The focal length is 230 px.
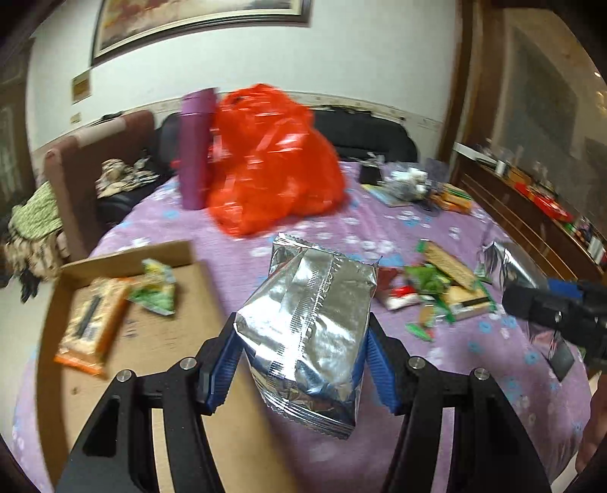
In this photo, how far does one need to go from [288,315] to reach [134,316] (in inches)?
8.20

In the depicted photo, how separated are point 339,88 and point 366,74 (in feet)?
0.795

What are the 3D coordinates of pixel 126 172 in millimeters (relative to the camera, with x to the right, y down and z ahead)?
(-1038, -490, 1024)

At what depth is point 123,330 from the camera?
0.184m

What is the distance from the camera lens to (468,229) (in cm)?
44.6

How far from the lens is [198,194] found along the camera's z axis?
0.381 m

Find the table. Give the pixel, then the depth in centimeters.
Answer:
[341, 227], 38.8 centimeters

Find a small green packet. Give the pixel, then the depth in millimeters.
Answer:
(157, 292), 214 millimeters

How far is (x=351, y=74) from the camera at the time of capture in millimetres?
1289

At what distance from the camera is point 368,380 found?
19.1 centimetres

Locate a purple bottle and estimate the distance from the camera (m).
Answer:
(195,148), 0.341 m

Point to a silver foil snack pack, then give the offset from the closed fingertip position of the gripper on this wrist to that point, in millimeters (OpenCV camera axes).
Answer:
(307, 325), offset (2, -4, -33)

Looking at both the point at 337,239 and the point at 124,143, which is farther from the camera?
the point at 124,143

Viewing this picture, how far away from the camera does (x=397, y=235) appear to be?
1.288 feet

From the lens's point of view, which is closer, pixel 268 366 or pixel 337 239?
pixel 268 366

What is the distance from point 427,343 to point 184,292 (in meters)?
0.288

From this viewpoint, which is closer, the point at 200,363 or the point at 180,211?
the point at 200,363

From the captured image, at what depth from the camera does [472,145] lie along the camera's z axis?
110.7cm

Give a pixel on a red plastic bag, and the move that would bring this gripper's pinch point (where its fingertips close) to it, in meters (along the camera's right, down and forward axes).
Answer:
(265, 159), offset (-0.055, -0.175, 0.189)

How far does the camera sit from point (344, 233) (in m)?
0.377

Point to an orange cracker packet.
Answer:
(93, 322)

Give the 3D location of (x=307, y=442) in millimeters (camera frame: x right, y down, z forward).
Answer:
(3, 150, 142)

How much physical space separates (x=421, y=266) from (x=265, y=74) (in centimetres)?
168.4
